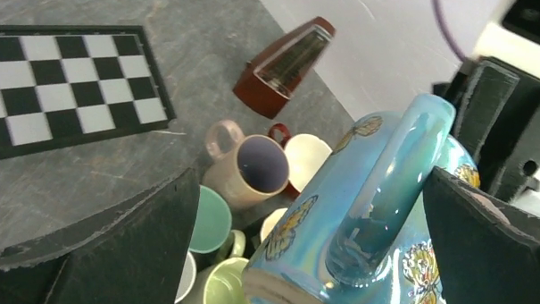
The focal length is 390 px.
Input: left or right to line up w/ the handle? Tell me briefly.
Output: Right, that's it.
